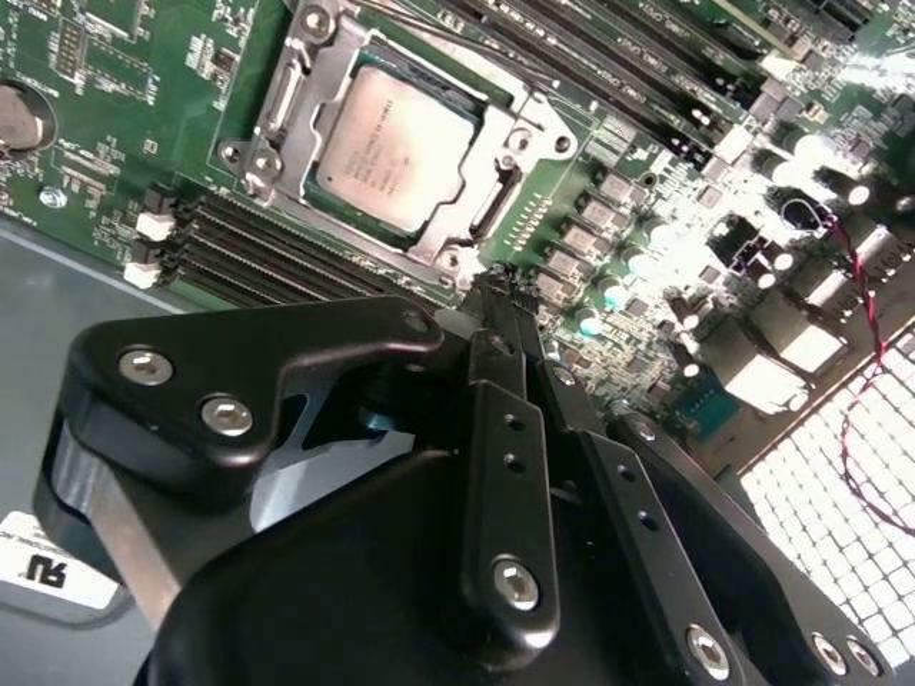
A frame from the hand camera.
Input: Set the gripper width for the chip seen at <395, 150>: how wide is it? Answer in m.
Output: 0.04 m
